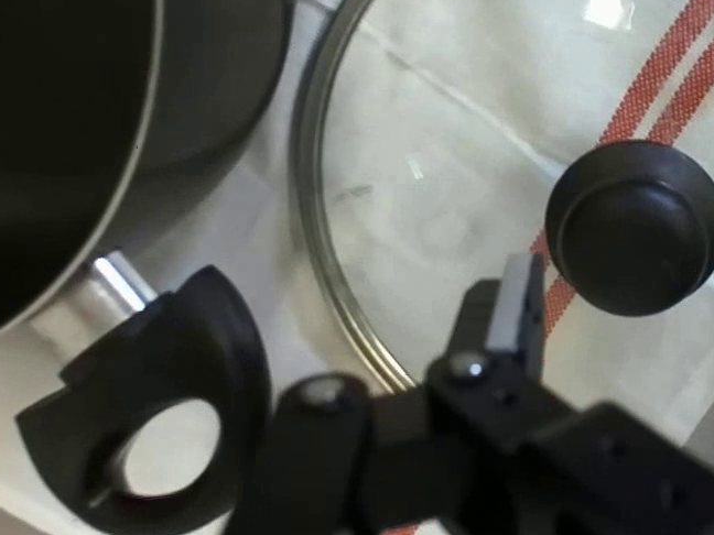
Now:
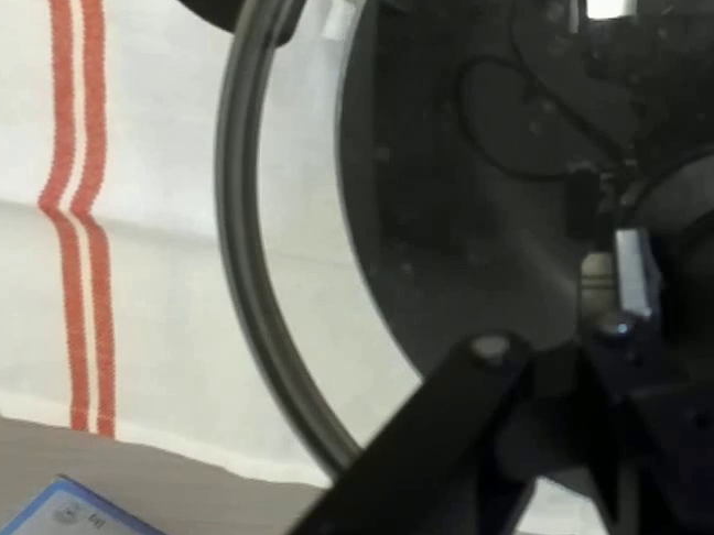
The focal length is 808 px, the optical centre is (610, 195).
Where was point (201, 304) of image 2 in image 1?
out of view
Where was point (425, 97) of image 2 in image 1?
out of view
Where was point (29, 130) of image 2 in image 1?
out of view
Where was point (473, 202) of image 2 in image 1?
out of view
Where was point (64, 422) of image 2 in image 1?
out of view
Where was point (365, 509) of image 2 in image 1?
on the gripper
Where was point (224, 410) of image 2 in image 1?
out of view
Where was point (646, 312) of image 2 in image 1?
on the gripper
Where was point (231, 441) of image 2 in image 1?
out of view
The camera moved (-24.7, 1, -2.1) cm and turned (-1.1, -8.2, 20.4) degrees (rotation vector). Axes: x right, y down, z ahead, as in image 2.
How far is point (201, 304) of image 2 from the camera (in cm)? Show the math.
In image 1: out of view, so can't triangulate
Depth by eye ~ 41.7 cm
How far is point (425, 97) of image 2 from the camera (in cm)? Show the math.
In image 1: out of view, so can't triangulate
Depth by eye ~ 20.8 cm
